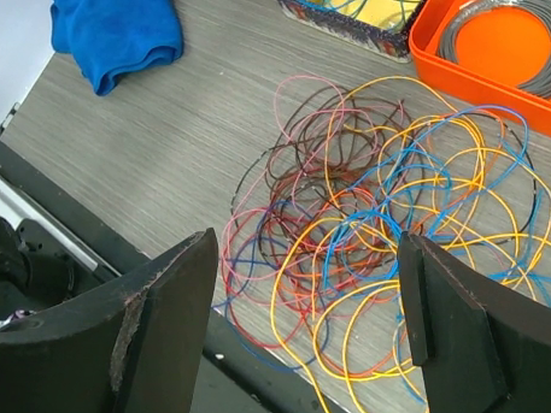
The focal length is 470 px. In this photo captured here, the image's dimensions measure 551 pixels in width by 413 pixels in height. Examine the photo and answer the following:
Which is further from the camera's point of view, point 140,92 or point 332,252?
point 140,92

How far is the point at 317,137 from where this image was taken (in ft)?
1.545

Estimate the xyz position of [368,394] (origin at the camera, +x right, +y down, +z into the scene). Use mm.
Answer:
(79, 160, 400)

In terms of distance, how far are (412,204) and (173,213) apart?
0.258 metres

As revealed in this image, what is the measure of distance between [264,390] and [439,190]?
24.5 centimetres

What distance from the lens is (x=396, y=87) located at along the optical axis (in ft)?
1.484

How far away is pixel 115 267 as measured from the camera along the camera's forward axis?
54.9 cm

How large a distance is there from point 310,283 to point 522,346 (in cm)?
37.7

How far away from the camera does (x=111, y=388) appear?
0.080 metres

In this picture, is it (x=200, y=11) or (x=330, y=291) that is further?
(x=200, y=11)

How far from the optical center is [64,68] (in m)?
0.650

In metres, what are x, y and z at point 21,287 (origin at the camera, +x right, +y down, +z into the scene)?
(-0.235, 0.075, 0.460)

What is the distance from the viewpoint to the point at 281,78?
0.508 meters

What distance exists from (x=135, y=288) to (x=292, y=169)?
15.14 inches

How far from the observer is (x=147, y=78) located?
1.922ft

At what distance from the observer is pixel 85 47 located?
58.5cm

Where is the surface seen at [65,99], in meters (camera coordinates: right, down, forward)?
(-0.273, -0.141, 0.636)

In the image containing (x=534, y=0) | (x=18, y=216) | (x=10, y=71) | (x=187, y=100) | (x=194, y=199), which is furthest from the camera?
(x=10, y=71)

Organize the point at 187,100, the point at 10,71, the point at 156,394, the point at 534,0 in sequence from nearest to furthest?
the point at 156,394, the point at 534,0, the point at 187,100, the point at 10,71

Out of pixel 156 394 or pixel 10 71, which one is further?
pixel 10 71

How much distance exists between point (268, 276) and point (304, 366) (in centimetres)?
8.9

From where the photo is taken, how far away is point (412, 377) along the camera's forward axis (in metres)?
0.388

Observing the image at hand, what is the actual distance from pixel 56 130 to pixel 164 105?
0.548ft
